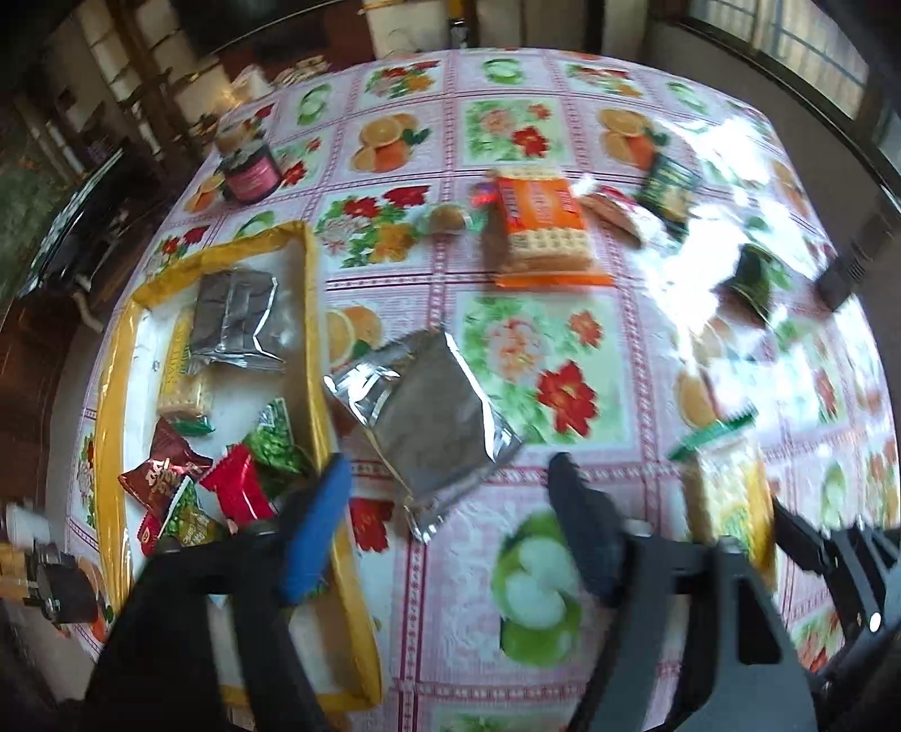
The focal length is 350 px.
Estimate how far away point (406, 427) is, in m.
0.160
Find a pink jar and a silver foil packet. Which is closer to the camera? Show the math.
Pink jar: at (251, 172), depth ≈ 25.5 cm
Silver foil packet: at (428, 417), depth ≈ 16.0 cm
Compare the depths: 16.0 < 25.5
Closer: silver foil packet
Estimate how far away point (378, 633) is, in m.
0.135
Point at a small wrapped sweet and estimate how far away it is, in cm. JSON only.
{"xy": [445, 217], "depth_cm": 21.5}
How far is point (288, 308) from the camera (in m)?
0.218
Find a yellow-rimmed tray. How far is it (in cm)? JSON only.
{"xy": [313, 316], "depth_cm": 17.6}
